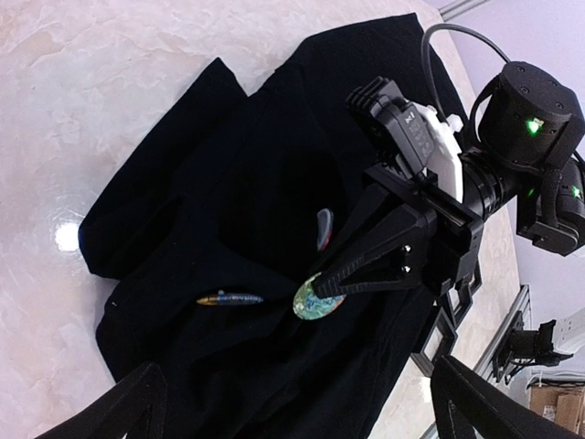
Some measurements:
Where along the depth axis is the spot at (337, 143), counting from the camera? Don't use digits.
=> Twelve inches
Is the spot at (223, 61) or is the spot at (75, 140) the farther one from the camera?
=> The spot at (223, 61)
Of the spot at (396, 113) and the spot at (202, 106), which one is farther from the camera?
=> The spot at (202, 106)
